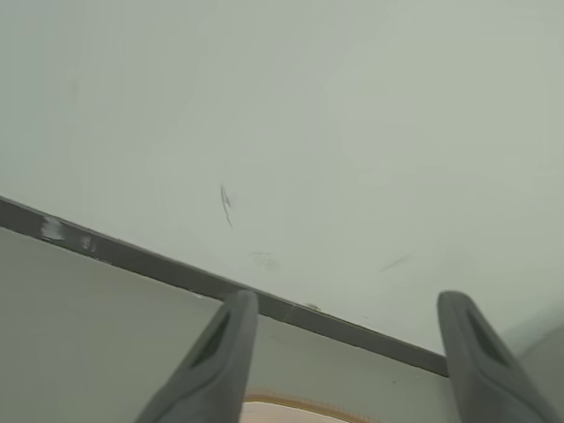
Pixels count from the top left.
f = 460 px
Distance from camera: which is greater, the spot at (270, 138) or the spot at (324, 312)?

Looks like the spot at (324, 312).

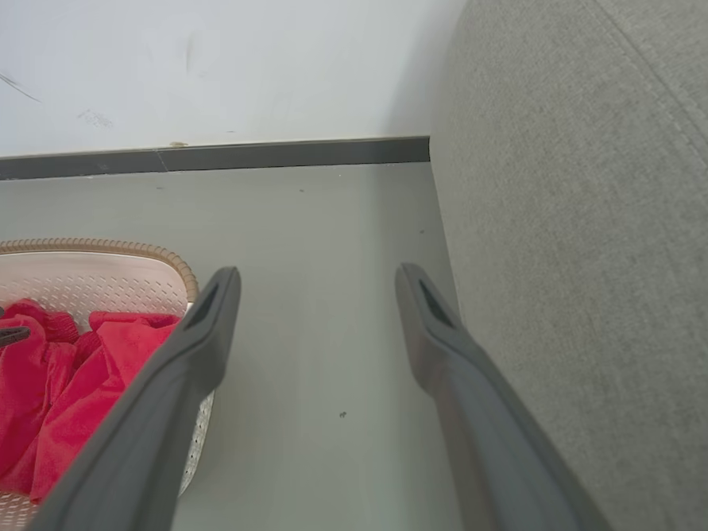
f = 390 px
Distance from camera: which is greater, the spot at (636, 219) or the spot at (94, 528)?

Looks like the spot at (636, 219).

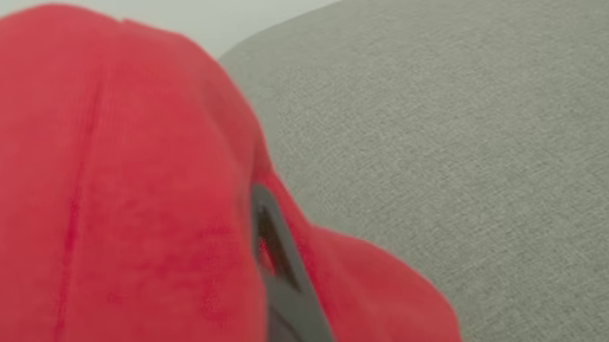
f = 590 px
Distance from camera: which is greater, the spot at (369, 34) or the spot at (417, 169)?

Looks like the spot at (369, 34).

